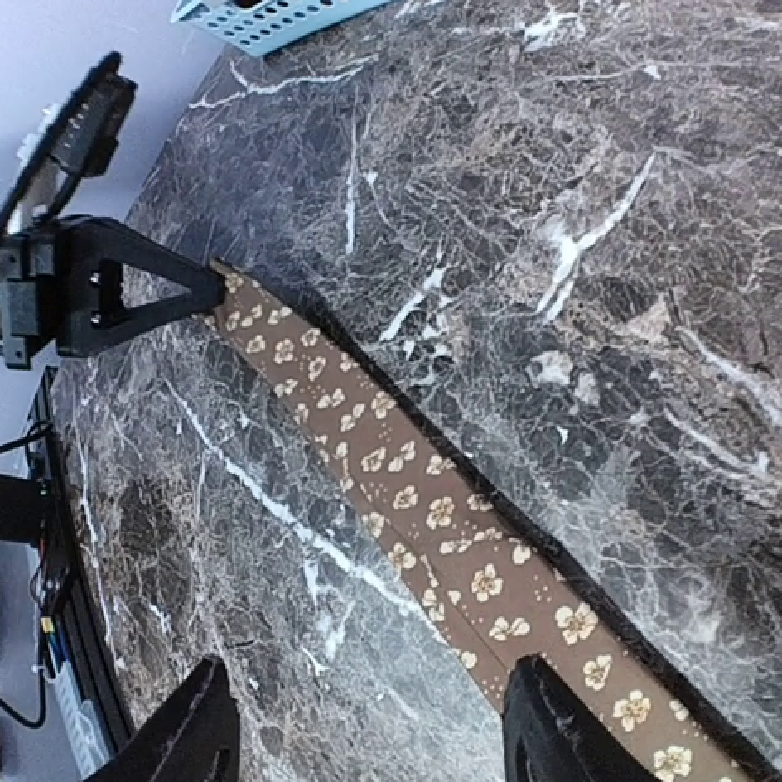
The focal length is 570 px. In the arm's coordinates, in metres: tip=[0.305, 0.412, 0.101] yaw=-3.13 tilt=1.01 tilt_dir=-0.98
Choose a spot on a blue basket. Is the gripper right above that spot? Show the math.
Blue basket: pixel (260, 28)
Going straight down, the gripper lands at: (549, 645)
Error right in the image ≈ -0.149 m
Error up in the image ≈ 0.396 m
Image right, in the arm's axes = (cos(yaw), sin(yaw)) = (cos(-3.13), sin(-3.13)) = (-1.000, -0.012)
Image up, in the arm's axes = (-sin(yaw), cos(yaw)) = (0.012, -1.000)
Move = error right · image right + error up · image up = -0.149 · (-1.000, -0.012) + 0.396 · (0.012, -1.000) = (0.154, -0.394) m
New position = tip + move = (0.305, 0.412) + (0.154, -0.394) = (0.459, 0.018) m
Distance to move = √(0.154² + (-0.394)²) = 0.423 m
Lined up (within 0.02 m)? 0.423 ≥ 0.02, so no
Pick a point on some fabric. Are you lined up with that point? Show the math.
Fabric: pixel (489, 592)
Going straight down, the gripper lands at: (549, 645)
Error right in the image ≈ -0.020 m
Error up in the image ≈ 0.017 m
Image right, in the arm's axes = (cos(yaw), sin(yaw)) = (cos(-3.13), sin(-3.13)) = (-1.000, -0.012)
Image up, in the arm's axes = (-sin(yaw), cos(yaw)) = (0.012, -1.000)
Move = error right · image right + error up · image up = -0.020 · (-1.000, -0.012) + 0.017 · (0.012, -1.000) = (0.020, -0.017) m
New position = tip + move = (0.305, 0.412) + (0.020, -0.017) = (0.325, 0.395) m
Distance to move = √(0.020² + (-0.017)²) = 0.026 m
Lined up (within 0.02 m)? 0.026 ≥ 0.02, so no
